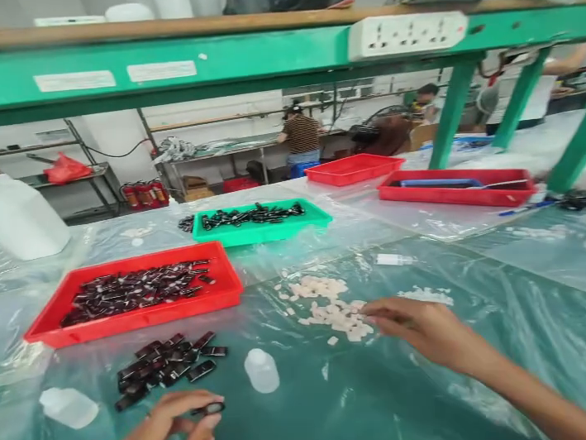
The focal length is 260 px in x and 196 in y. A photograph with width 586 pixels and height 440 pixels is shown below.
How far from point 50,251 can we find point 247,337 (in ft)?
2.480

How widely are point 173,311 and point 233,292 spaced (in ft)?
0.386

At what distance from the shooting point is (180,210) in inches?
38.74

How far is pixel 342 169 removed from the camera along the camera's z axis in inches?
48.63

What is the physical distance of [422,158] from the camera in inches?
51.71

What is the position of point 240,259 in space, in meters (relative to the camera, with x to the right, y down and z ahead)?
(-0.131, 0.129, 0.618)

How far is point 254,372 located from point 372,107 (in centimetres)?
398.7

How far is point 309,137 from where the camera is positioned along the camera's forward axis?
2.777 meters

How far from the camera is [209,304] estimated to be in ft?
1.439

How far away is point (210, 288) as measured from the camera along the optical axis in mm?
506

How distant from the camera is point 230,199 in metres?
1.086

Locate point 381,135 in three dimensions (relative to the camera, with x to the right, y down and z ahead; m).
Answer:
(0.475, -0.627, 1.661)

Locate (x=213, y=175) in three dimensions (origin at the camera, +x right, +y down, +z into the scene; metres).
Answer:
(-1.188, -0.876, 3.779)

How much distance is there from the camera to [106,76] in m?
0.265

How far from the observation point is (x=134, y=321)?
1.300 feet

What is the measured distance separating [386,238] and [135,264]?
62.6 cm

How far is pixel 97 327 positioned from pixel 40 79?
469 millimetres
